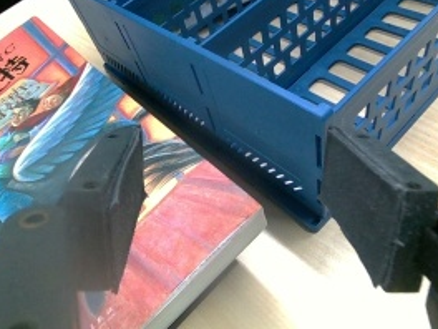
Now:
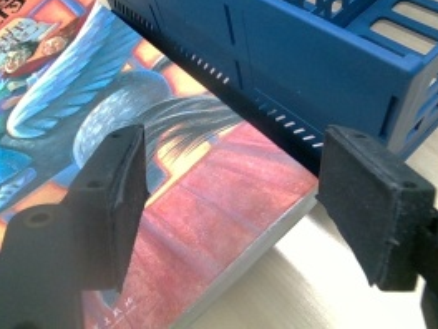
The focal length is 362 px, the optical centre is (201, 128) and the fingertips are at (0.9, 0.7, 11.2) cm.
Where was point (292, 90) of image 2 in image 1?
[251, 131]
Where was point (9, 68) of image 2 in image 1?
[14, 123]
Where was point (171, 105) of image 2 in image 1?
[147, 149]
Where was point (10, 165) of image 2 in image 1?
[16, 205]
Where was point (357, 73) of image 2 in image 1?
[289, 118]
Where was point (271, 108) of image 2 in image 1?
[239, 146]
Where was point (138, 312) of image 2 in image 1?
[117, 319]
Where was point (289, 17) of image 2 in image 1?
[235, 76]
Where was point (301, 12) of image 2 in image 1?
[243, 72]
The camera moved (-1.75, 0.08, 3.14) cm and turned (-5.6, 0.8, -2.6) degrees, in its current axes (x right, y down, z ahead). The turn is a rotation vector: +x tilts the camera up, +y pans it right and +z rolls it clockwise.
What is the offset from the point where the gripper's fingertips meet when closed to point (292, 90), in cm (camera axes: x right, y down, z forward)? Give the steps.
Match in image 1: (251, 131)
Lens distortion: small
Without the rotation = (251, 131) rotated by (5.6, -0.8, 2.6) degrees = (247, 98)
Shift in x = 247 - 292 = -45 px
Pixels from centre = 247 - 201 = 46 px
Depth = (focal length * move right - pixels from centre * move ahead) / shift = (362 * (-1.75) - 46 * 3.14) / (-45) = (-633.5 - 144.44) / (-45) = -777.94 / (-45) = 17.3 cm
Right of the camera = (x - centre x) * depth / focal length = (292 - 201) * 17.3 / 362 = 4.3 cm
Down from the camera = (y - centre y) * depth / focal length = (90 - 128) * 17.3 / 362 = -1.8 cm
From the fingertips = (right, down, depth) - fingertips = (4.3, -1.8, 17.3) - (0.9, 0.7, 11.2) = (3.4, -2.5, 6.1) cm
Between the fingers? no
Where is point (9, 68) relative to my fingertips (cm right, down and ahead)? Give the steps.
Match in image 1: (14, 123)
Lens distortion: small, but the shift is too small to rely on once the turn is undone
Depth ≈ 18.6 cm
Right of the camera = (x - centre x) * depth / focal length = (9 - 201) * 18.6 / 362 = -9.9 cm
Down from the camera = (y - centre y) * depth / focal length = (68 - 128) * 18.6 / 362 = -3.1 cm
From the fingertips = (right, down, depth) - fingertips = (-9.9, -3.1, 18.6) - (0.9, 0.7, 11.2) = (-10.8, -3.8, 7.4) cm
Between the fingers? no
